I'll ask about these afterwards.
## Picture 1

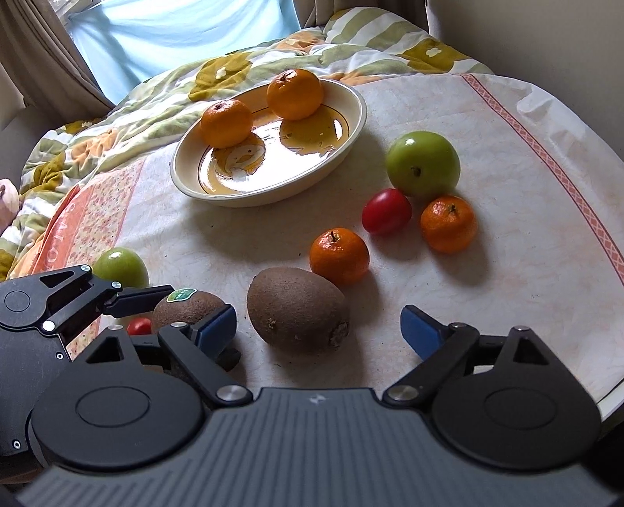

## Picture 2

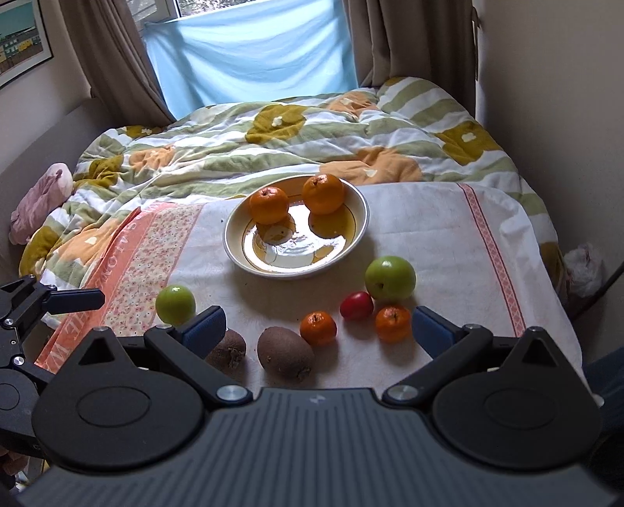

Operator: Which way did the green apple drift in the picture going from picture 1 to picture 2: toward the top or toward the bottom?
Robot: toward the bottom
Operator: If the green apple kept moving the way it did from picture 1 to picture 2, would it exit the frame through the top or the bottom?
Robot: the bottom
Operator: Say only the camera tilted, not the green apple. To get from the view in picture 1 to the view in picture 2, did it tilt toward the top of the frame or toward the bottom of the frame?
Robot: toward the top of the frame
